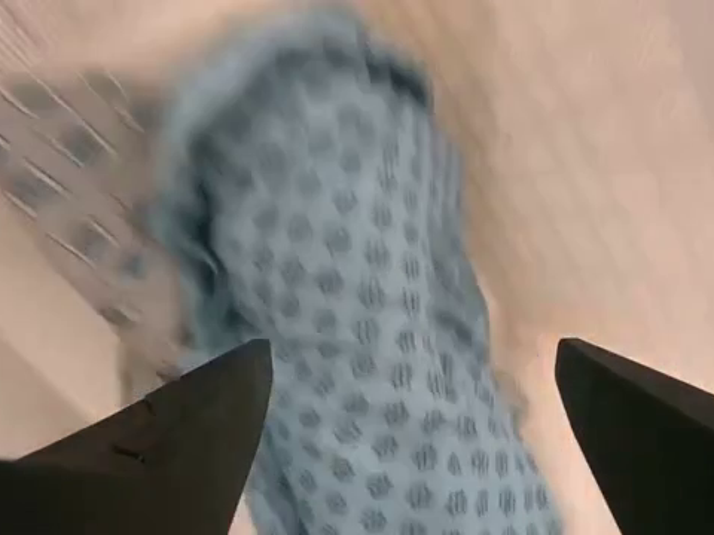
Pixel (34, 174) and pixel (128, 425): which one is nearer to the camera? pixel (128, 425)
Measure pixel (128, 425) to pixel (37, 176), straight line. Use inches. A rough figure will do. Don't use digits. nine inches
Could you tell me how far apart pixel (176, 412) and pixel (61, 330) really are, in inches? A rough figure will do. Don't use digits. nine inches
Which is nearer to us in this shot, pixel (70, 341) or pixel (644, 482)? pixel (644, 482)
Estimate the distance between the camera and pixel (61, 330). Use inches. A rough figure will do. Don't use digits. ten inches
What is the depth value of pixel (176, 412), in inches? A rough figure will do. Don't use digits. three inches
Tell me the distance between pixel (70, 341) and pixel (644, 482). Use inches. A rough figure will do. Don't use digits. eleven inches
